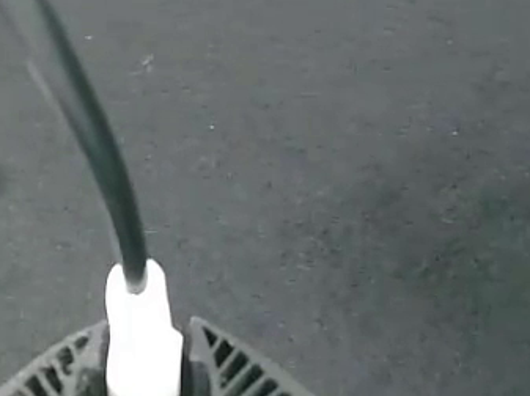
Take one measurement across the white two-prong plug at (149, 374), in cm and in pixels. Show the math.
Real size: about 1.3 cm
Edges: (106, 374), (180, 374)
Size in the image = 180 - 106 = 74 px
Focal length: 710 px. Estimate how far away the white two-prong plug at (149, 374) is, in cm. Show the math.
Distance from the camera = focal length * real size / size in the image = 710 * 1.3 / 74 = 12.5 cm
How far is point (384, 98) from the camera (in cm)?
25.3
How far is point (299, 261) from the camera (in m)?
0.239
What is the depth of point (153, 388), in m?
0.123
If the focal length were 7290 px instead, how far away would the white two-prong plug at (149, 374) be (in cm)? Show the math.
Distance from the camera = focal length * real size / size in the image = 7290 * 1.3 / 74 = 128.1 cm
